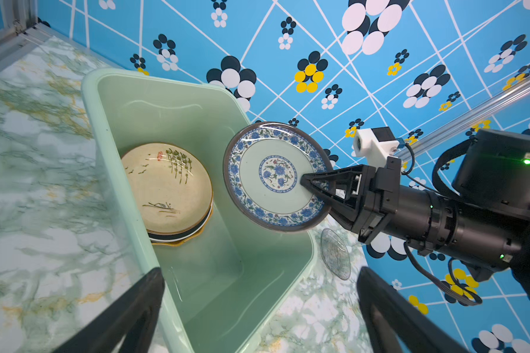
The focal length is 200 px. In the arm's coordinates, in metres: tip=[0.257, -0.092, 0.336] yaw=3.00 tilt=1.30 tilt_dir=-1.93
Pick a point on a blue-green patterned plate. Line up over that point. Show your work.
Blue-green patterned plate: at (270, 177)
Going straight down, the gripper lands at: (162, 315)
Error right in the image ≈ 0.080 m
Error up in the image ≈ 0.148 m
Image right, in the arm's axes = (cos(yaw), sin(yaw)) = (cos(3.00), sin(3.00)) = (-0.990, 0.141)
Image up, in the arm's axes = (-sin(yaw), cos(yaw)) = (-0.141, -0.990)
Move = error right * image right + error up * image up = 0.080 * (-0.990, 0.141) + 0.148 * (-0.141, -0.990) = (-0.100, -0.135) m
Goal = tip + move = (0.257, -0.092) + (-0.100, -0.135) = (0.157, -0.227) m
Length of the move = sqrt((-0.100)^2 + (-0.135)^2) = 0.168 m
Already lined up (within 0.02 m)? 0.168 >= 0.02, so no
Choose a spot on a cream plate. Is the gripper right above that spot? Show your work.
Cream plate: at (167, 186)
Going straight down, the gripper lands at: (162, 315)
Error right in the image ≈ -0.011 m, after correcting for the viewing angle (in raw pixels, the point is right of the landing spot)
Error up in the image ≈ 0.214 m
Image right, in the arm's axes = (cos(yaw), sin(yaw)) = (cos(3.00), sin(3.00)) = (-0.990, 0.141)
Image up, in the arm's axes = (-sin(yaw), cos(yaw)) = (-0.141, -0.990)
Move = error right * image right + error up * image up = -0.011 * (-0.990, 0.141) + 0.214 * (-0.141, -0.990) = (-0.019, -0.213) m
Goal = tip + move = (0.257, -0.092) + (-0.019, -0.213) = (0.238, -0.305) m
Length of the move = sqrt((-0.019)^2 + (-0.213)^2) = 0.214 m
Lined up (within 0.02 m)? 0.214 >= 0.02, so no
